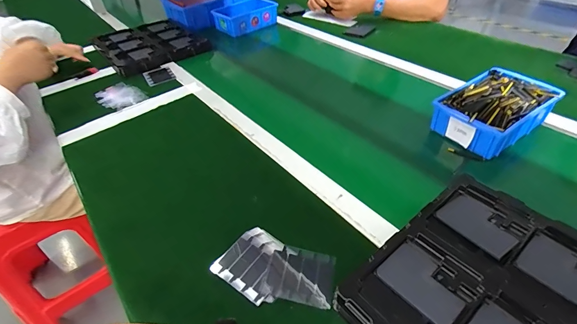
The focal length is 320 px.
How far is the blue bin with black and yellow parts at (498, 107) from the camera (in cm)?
59.7
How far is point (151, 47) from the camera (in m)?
0.928
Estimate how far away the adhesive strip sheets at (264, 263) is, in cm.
41.9
